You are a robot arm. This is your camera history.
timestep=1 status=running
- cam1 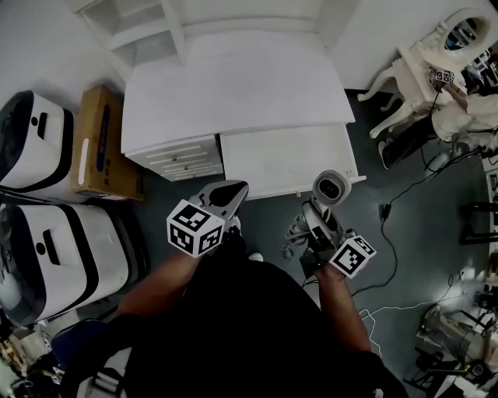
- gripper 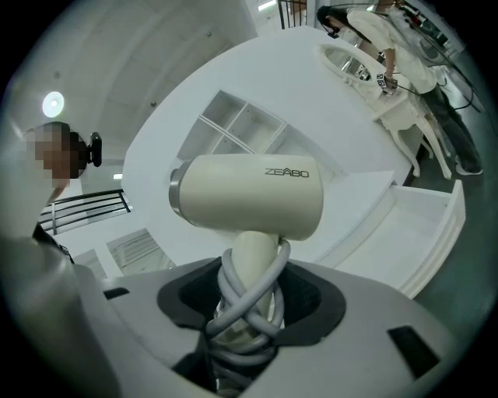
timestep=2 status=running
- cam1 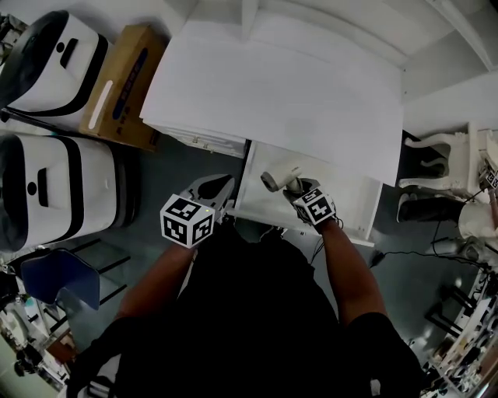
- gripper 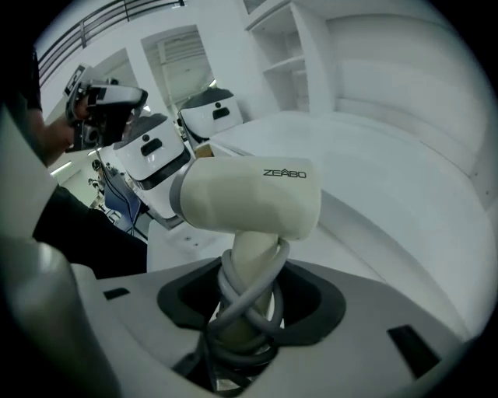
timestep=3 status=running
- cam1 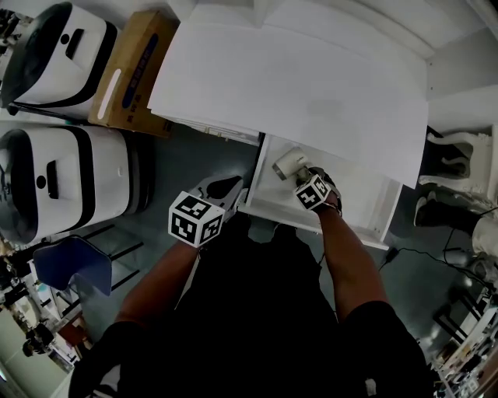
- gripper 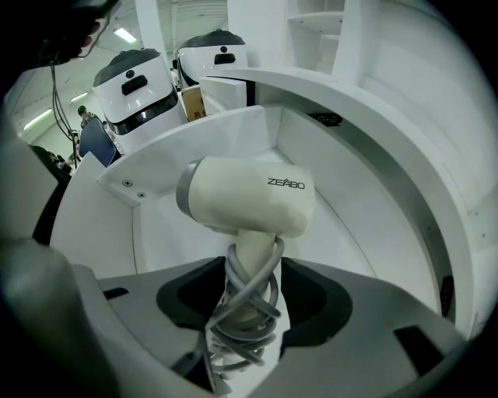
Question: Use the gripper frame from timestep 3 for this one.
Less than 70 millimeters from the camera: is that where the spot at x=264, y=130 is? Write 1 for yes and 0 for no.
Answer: 0

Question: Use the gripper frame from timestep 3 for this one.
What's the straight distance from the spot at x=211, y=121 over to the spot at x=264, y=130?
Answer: Best guess: 83 millimeters.

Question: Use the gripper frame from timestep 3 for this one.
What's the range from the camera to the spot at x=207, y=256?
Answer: Roughly 126 millimeters from the viewpoint.

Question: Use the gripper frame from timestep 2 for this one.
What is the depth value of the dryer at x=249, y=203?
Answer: About 83 millimeters from the camera.

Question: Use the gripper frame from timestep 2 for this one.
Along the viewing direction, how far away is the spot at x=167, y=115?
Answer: About 701 millimeters.

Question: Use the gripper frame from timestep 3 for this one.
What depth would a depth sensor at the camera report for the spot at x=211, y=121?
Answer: The camera is 127 millimeters from the spot at x=211, y=121.

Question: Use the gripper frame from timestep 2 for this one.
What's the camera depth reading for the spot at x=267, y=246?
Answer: Estimated at 89 millimeters.

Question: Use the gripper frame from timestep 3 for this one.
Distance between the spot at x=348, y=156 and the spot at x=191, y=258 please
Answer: Somewhere around 209 millimeters.

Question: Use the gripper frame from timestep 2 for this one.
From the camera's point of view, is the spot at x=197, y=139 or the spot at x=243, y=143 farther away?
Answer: The spot at x=197, y=139 is deeper.

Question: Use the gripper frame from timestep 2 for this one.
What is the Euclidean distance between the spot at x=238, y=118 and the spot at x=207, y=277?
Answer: About 1239 millimeters, straight-line.

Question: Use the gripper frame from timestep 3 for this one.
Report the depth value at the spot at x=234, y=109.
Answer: About 136 millimeters.

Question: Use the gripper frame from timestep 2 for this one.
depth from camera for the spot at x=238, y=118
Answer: Close to 987 millimeters.

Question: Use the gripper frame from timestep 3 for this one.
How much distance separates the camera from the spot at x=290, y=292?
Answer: The depth is 82 millimeters.

